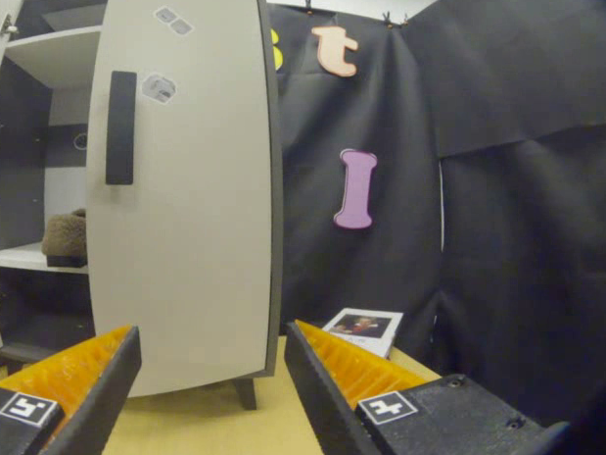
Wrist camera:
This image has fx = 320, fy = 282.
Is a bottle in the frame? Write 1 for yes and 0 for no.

0

Less than 800 mm from the camera: is that where the white shelf at 34,259 is? Write 1 for yes and 0 for no.

1

